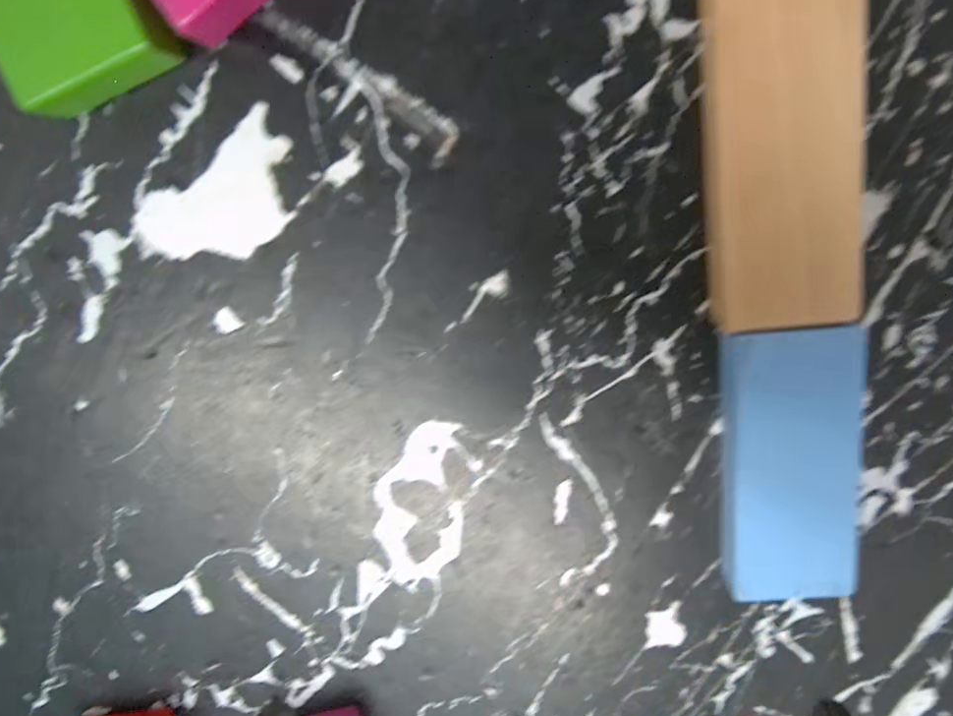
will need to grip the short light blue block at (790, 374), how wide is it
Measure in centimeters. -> roughly 3.1 centimetres
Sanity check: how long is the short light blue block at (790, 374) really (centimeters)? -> Approximately 6.0 centimetres.
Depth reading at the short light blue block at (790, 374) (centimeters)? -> Approximately 14.5 centimetres.
